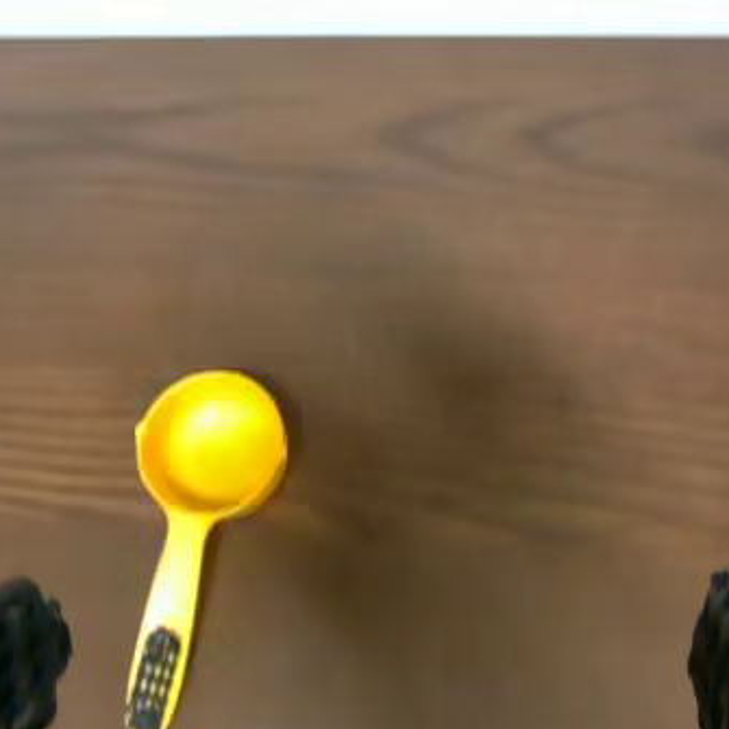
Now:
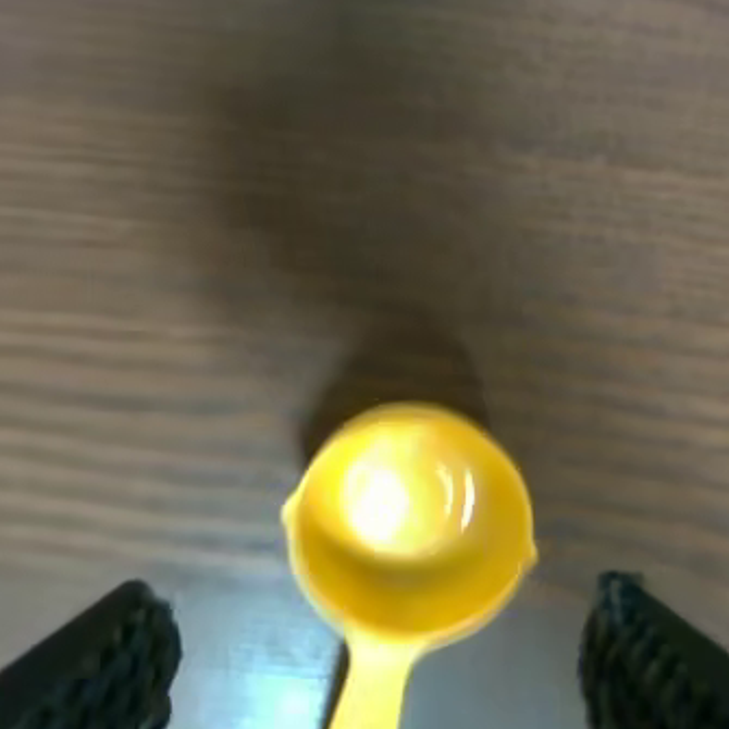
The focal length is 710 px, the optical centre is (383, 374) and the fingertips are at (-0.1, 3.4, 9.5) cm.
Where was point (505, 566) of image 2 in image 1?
[269, 463]
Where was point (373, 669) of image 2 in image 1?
[181, 536]
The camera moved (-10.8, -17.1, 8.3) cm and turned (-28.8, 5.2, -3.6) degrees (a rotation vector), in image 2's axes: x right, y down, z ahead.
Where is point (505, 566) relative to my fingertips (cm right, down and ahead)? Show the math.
In image 1: (269, 463)
Lens distortion: small
Corrected for the turn = (269, 463) rotated by (28.8, -5.2, 3.6) degrees = (196, 79)
Disparity in y = 79 − 566 = -487 px
Pixels from centre = 79 − 374 = -295 px
Depth = (focal length × move down − pixels from centre × move ahead) / disparity = (710 × (-17.1) − (-295) × 8.3) / (-487) = (-12141 − (-2448.5)) / (-487) = -9692.5 / (-487) = 19.9 cm
Right of the camera = (x − centre x) × depth / focal length = (505 − 383) × 19.9 / 710 = 3.4 cm
Down from the camera = (y − centre y) × depth / focal length = (566 − 374) × 19.9 / 710 = 5.4 cm
From the fingertips = (right, down, depth) − fingertips = (3.4, 5.4, 19.9) − (-0.1, 3.4, 9.5) = (3.5, 2.0, 10.4) cm
Between the fingers? no
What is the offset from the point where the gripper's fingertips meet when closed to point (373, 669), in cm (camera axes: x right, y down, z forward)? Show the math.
In image 1: (181, 536)
Lens distortion: small
Corrected for the turn = (181, 536) rotated by (28.8, -5.2, 3.6) degrees = (105, 154)
Disparity in y = 154 − 669 = -515 px
Pixels from centre = 154 − 374 = -220 px
Depth = (focal length × move down − pixels from centre × move ahead) / disparity = (710 × (-17.1) − (-220) × 8.3) / (-515) = (-12141 − (-1826)) / (-515) = -10315 / (-515) = 20.0 cm
Right of the camera = (x − centre x) × depth / focal length = (373 − 383) × 20.0 / 710 = -0.3 cm
Down from the camera = (y − centre y) × depth / focal length = (669 − 374) × 20.0 / 710 = 8.3 cm
From the fingertips = (right, down, depth) − fingertips = (-0.3, 8.3, 20.0) − (-0.1, 3.4, 9.5) = (-0.2, 4.9, 10.5) cm
Between the fingers? no
